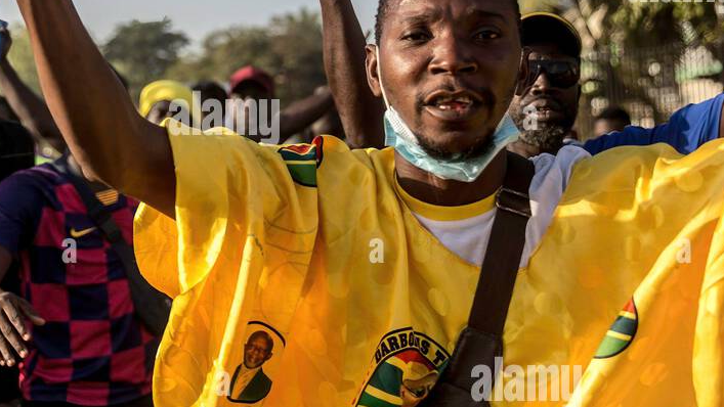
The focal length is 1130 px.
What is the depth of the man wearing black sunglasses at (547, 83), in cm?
311.1
